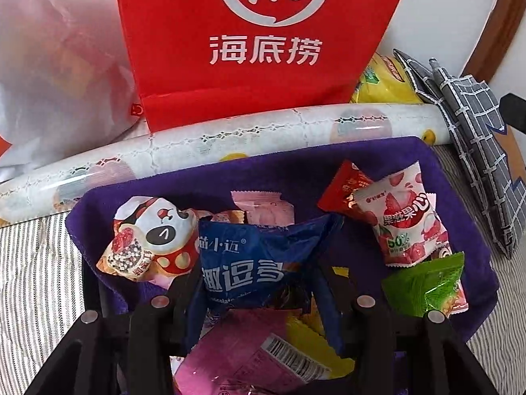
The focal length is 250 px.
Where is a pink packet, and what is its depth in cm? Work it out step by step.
Location: (264, 209)
Edges: (238, 207), (293, 209)
Apparent span = sqrt((293 - 238)^2 + (209 - 207)^2) = 55 px
True span: about 3.8 cm
Depth = focal length * true span / apparent span = 250 * 3.8 / 55 = 17.3 cm
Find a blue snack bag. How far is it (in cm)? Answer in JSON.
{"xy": [248, 263], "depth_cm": 8.6}
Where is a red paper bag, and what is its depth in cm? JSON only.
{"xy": [268, 11], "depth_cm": 14.9}
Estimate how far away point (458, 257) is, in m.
0.125
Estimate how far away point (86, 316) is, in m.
0.060
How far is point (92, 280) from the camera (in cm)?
12.8
